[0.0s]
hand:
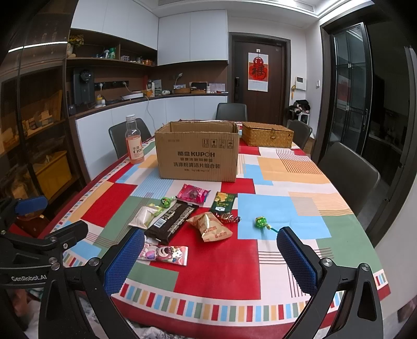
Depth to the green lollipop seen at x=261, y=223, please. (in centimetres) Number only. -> 30.8
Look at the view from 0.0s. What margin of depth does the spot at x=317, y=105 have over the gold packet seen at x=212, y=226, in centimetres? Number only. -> 135.5
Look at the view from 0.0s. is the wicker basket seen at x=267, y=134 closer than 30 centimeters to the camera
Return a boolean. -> False
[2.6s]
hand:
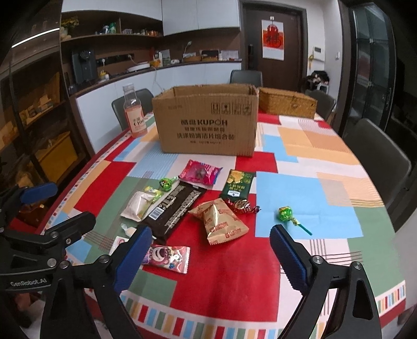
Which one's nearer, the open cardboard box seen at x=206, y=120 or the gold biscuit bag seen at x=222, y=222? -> gold biscuit bag
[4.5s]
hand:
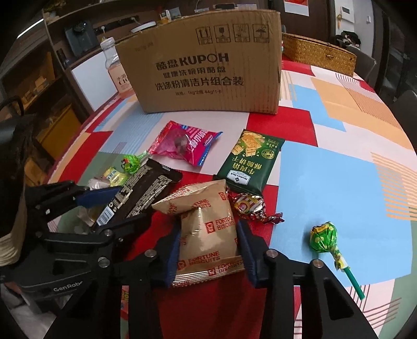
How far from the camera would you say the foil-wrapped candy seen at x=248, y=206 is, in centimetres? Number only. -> 13.0
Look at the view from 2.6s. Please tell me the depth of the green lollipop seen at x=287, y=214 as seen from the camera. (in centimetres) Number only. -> 22.7
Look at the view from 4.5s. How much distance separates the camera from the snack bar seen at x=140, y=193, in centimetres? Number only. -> 14.8
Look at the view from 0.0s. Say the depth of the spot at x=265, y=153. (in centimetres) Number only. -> 68.1
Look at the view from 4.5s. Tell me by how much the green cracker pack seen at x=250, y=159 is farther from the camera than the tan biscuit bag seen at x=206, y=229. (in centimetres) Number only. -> 5.7
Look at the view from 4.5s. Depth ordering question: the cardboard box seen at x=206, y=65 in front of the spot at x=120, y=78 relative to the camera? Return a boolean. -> True
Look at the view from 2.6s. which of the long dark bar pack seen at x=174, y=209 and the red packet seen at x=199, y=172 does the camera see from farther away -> red packet
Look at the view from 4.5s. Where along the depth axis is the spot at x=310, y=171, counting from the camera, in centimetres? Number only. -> 14.8
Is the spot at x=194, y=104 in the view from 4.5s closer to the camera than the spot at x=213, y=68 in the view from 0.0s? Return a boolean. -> True
